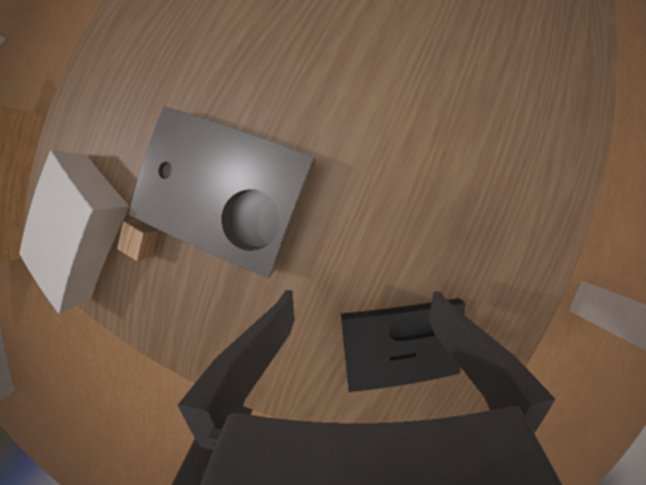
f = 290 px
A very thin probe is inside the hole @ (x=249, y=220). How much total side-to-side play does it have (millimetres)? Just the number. 46
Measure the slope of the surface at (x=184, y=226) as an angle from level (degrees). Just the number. 0
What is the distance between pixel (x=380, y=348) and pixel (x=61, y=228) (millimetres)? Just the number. 307
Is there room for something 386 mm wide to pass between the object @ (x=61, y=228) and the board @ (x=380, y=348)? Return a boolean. false
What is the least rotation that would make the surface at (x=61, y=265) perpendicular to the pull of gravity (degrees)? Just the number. 0
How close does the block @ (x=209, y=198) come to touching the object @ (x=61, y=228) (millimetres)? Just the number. 19
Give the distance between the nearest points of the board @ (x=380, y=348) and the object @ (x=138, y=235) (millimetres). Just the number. 181
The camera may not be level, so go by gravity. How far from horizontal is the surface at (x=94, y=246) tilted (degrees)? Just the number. 90
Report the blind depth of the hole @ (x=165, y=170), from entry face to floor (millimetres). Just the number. 7
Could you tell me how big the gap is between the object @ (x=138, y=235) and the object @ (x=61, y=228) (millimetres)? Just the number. 17
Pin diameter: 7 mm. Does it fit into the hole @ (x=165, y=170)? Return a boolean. true
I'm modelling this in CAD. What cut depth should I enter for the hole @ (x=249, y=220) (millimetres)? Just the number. 21
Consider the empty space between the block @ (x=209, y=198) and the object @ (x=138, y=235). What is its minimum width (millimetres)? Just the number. 8
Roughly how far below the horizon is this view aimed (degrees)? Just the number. 81
